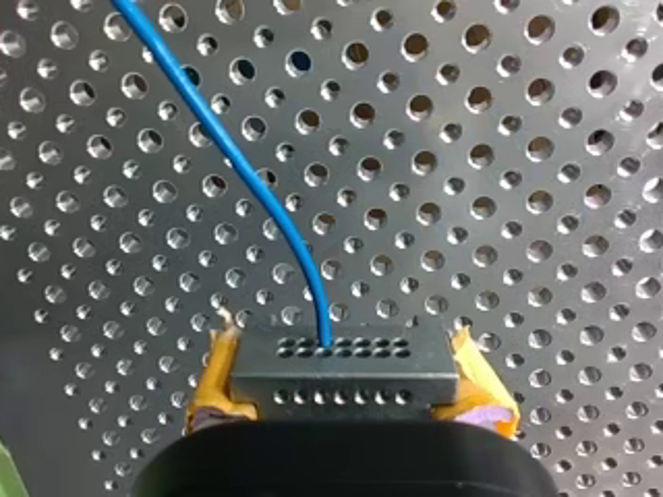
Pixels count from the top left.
Where along the depth axis is the spot at pixel (59, 247), counting from the camera? Answer in centimeters. Answer: 25.7 centimetres.
Is the distance from the camera to the spot at pixel (516, 150) greater than the distance to the spot at pixel (102, 406)? Answer: No.
what is distance of the grey perforated table seen at (560, 208) to the camera
Answer in centimeters. Answer: 23.2 centimetres.
